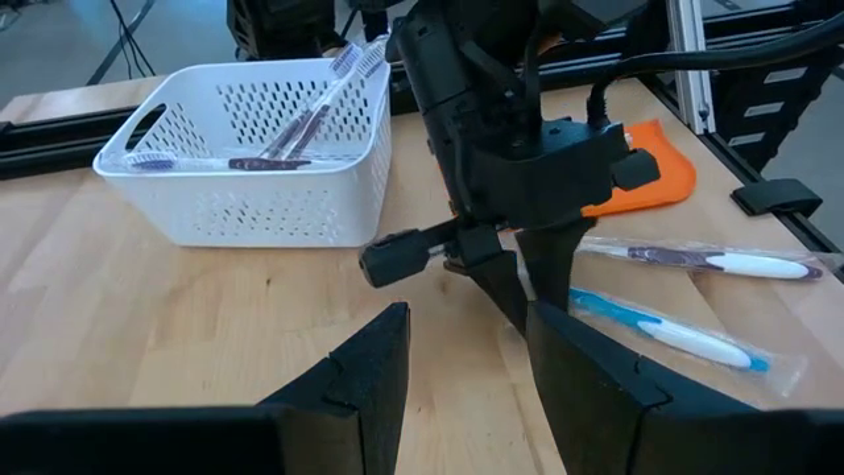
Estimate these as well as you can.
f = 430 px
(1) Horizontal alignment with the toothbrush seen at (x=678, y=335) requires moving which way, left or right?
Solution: Pretty sure it's right.
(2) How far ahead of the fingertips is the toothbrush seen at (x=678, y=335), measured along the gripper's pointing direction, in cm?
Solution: Around 12.7cm forward.
